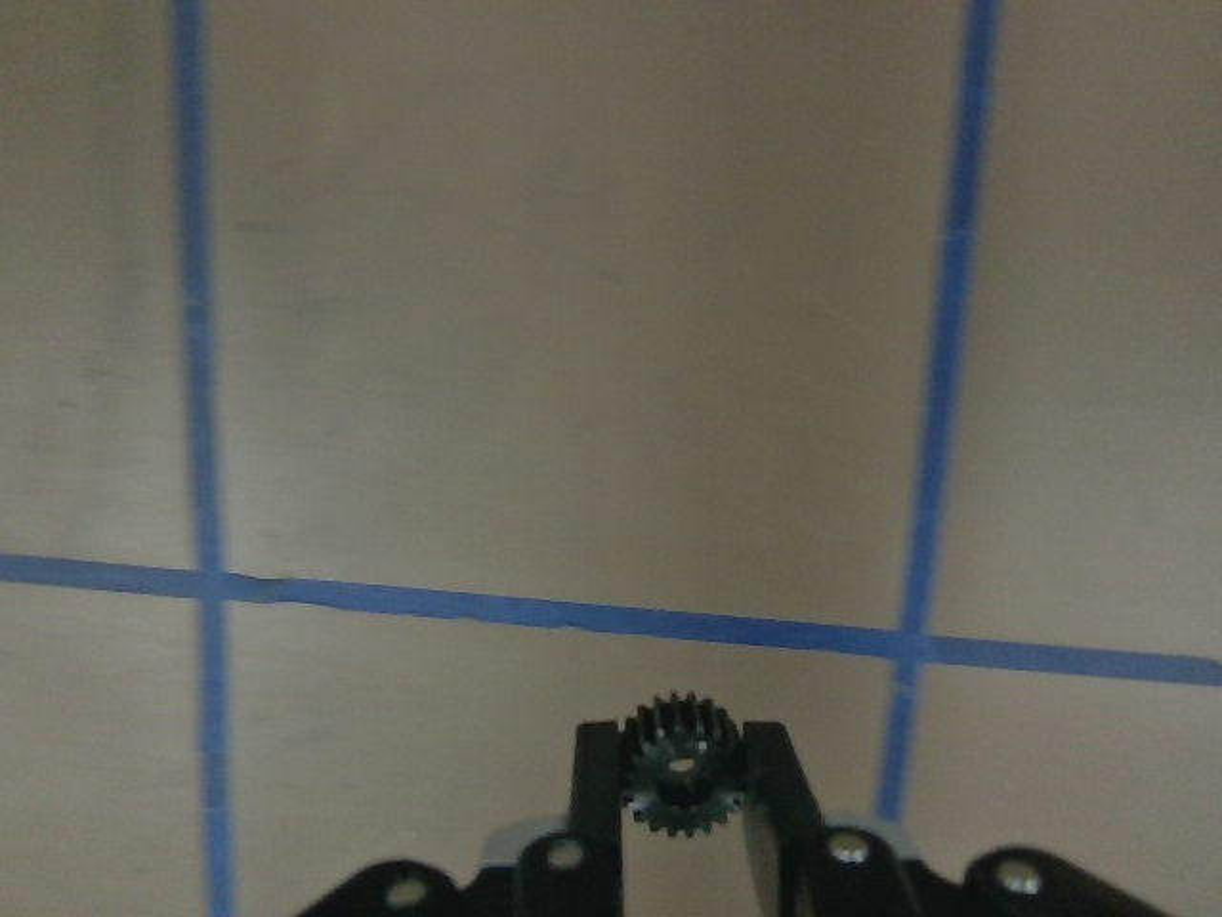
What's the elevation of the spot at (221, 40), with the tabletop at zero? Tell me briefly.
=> Its height is 0.0cm.
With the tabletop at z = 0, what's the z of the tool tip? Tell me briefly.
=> I'd estimate 14.0cm.
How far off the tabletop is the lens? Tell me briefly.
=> The camera is at 28.5cm.
